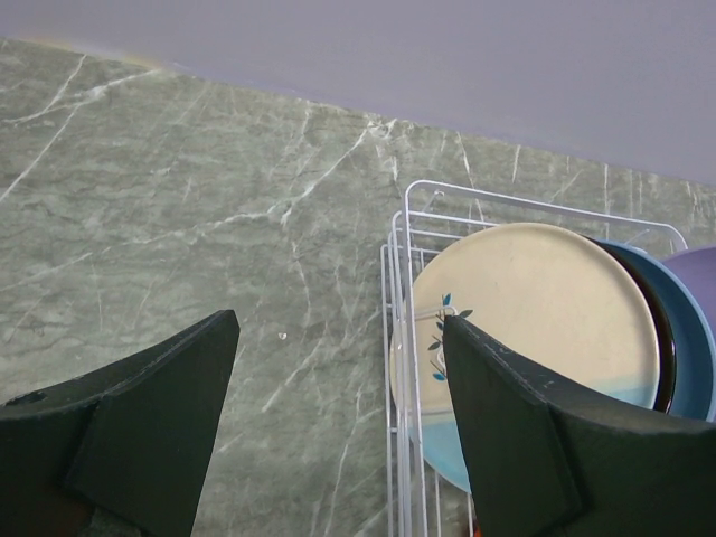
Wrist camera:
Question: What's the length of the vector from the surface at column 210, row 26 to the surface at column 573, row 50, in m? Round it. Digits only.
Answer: 0.36

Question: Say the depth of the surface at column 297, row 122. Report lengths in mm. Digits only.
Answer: 480

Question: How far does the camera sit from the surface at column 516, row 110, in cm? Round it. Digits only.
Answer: 53

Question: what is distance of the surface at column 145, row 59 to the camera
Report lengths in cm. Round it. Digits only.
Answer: 45

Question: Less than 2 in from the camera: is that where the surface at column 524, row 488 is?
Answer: no

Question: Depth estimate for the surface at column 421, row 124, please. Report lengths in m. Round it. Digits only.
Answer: 0.54

